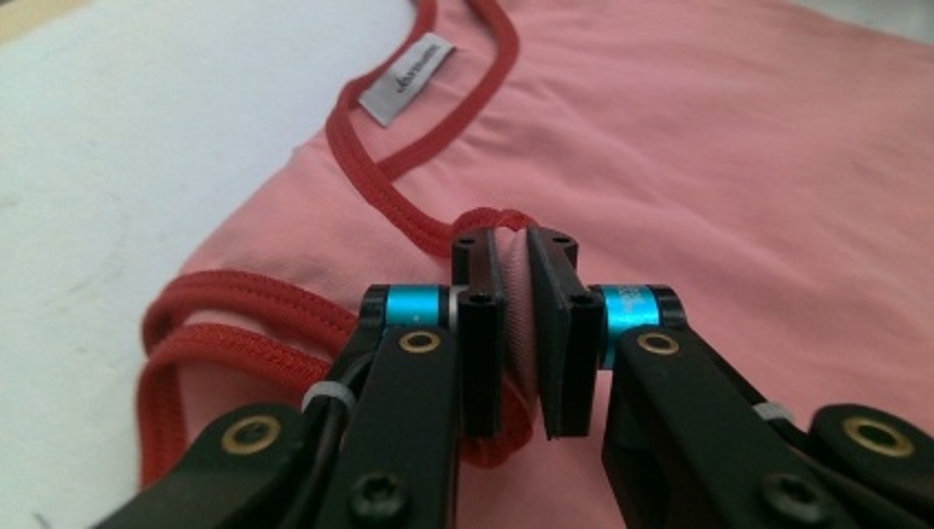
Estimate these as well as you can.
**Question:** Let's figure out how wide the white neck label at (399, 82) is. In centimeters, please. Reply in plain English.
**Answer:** The white neck label at (399, 82) has a width of 1.5 centimeters.

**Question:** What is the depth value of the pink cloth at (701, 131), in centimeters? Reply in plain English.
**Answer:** Seen from the camera, the pink cloth at (701, 131) lies at a depth of 18.8 centimeters.

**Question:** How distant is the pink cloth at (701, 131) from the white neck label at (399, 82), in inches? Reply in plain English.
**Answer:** Straight-line distance, the white neck label at (399, 82) to the pink cloth at (701, 131): 4.8 inches.

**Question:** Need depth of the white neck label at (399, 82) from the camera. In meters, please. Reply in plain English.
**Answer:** The distance between the lens and the white neck label at (399, 82) is 0.196 meters.

